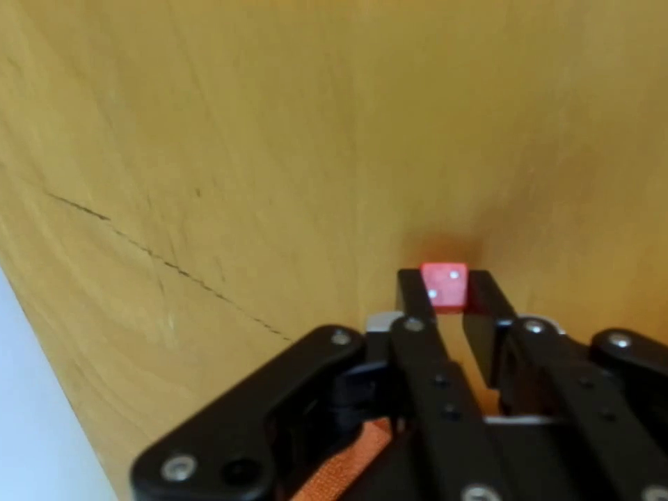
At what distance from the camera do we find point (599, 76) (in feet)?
0.452

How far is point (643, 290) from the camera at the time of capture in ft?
0.570

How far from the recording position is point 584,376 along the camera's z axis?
98 mm

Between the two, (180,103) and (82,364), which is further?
(82,364)

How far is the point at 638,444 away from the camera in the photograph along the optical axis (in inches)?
3.04

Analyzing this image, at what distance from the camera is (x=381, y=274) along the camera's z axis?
0.605 feet

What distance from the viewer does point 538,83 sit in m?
0.141

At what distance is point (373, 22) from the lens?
0.138m

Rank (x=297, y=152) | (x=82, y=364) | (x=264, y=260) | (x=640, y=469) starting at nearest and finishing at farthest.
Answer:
(x=640, y=469)
(x=297, y=152)
(x=264, y=260)
(x=82, y=364)

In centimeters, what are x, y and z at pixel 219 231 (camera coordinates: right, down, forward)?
(-4.1, -0.7, 18.3)

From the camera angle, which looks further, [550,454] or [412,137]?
[412,137]

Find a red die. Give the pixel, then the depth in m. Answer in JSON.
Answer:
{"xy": [445, 287], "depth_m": 0.163}

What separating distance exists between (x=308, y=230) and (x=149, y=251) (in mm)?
62

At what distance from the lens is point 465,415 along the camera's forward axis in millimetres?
87

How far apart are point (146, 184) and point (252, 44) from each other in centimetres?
6.2

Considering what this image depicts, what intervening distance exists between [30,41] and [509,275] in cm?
16.8

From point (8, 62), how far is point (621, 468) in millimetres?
186

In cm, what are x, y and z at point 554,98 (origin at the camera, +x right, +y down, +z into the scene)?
(6.2, -4.3, 14.2)
